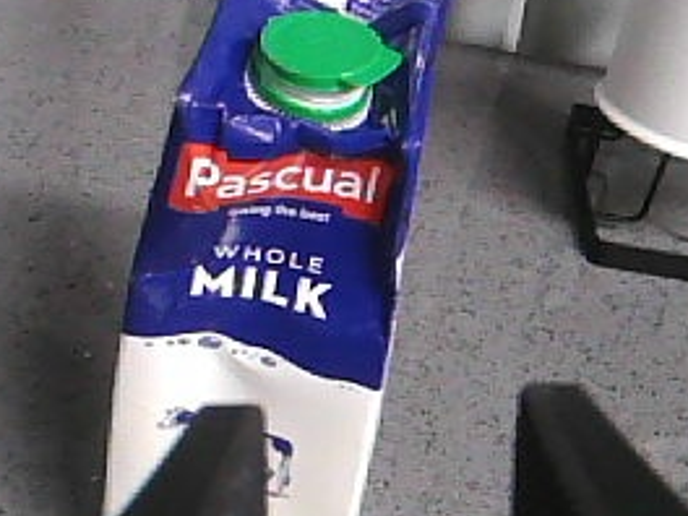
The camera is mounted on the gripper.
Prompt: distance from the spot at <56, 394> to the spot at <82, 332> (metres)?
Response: ~0.035 metres

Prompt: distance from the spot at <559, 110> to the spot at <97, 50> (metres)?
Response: ~0.255 metres

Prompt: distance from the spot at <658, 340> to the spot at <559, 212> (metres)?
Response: ~0.097 metres

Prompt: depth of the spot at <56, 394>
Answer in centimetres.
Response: I'd say 47.8 centimetres.

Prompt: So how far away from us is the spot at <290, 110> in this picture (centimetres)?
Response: Around 30.9 centimetres.

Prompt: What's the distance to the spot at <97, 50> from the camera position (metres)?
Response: That's 0.678 metres.

